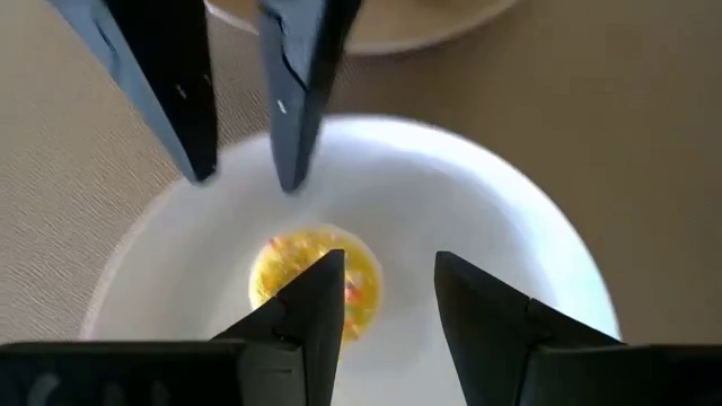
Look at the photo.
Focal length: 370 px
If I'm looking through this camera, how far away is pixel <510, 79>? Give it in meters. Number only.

0.171

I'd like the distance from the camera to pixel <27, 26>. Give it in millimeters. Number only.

154

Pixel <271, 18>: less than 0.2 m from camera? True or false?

True

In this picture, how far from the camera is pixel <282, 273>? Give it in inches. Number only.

5.5

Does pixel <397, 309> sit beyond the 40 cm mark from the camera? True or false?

False

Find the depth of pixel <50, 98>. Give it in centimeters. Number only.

15.3

